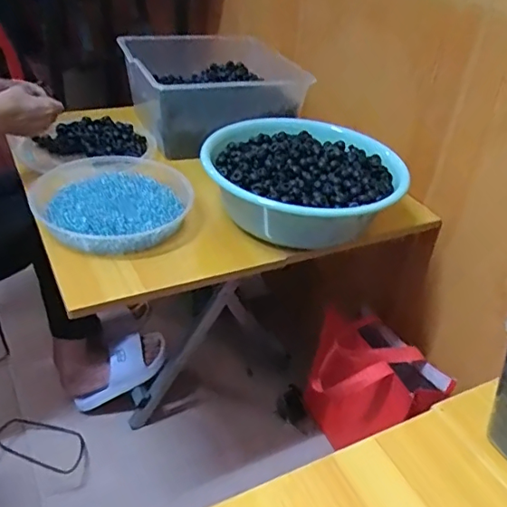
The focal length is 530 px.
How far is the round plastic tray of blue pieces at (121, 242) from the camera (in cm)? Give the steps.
Endpoints: (26, 195), (194, 195)
True span ~ 25.3 cm
Span in the image = 194 - 26 = 168 px
Distance = focal length * true span / span in the image = 530 * 25.3 / 168 = 79.8 cm
